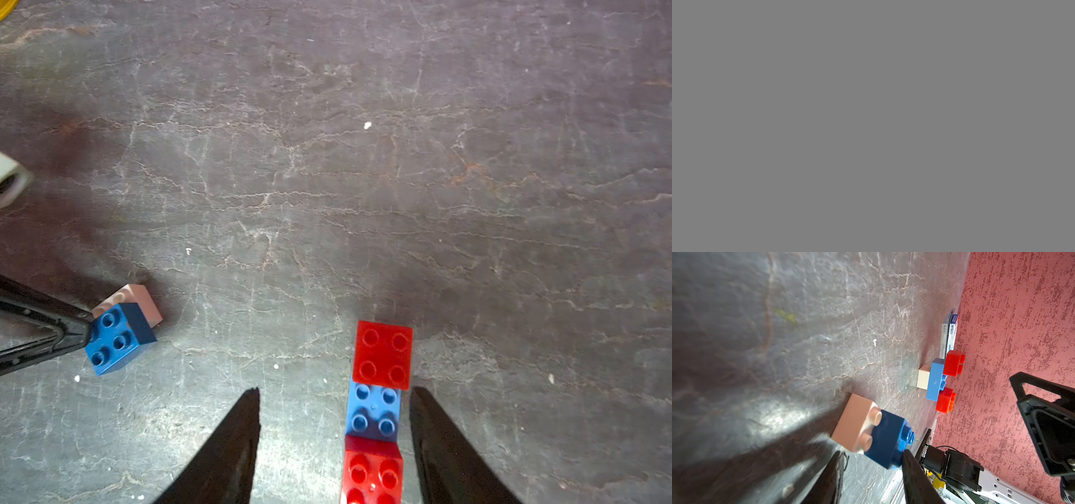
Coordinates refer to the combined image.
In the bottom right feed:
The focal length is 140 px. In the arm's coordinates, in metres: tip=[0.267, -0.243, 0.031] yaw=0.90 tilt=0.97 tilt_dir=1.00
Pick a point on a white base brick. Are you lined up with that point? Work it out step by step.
White base brick: at (924, 377)
Going straight down, the gripper lands at: (872, 457)
Error right in the image ≈ 0.184 m
Error up in the image ≈ -0.011 m, ignoring height (the point only appears above the landing spot because of the viewpoint)
Image right, in the arm's axes = (cos(yaw), sin(yaw)) = (cos(0.90), sin(0.90)) = (0.622, 0.783)
Image up, in the arm's axes = (-sin(yaw), cos(yaw)) = (-0.783, 0.622)
Move = error right · image right + error up · image up = 0.184 · (0.622, 0.783) + (-0.011) · (-0.783, 0.622) = (0.123, 0.137) m
Goal = tip + move = (0.267, -0.243) + (0.123, 0.137) = (0.390, -0.106) m
Length of the move = √(0.123² + 0.137²) = 0.184 m
Lined up (within 0.02 m)? 0.184 ≥ 0.02, so no
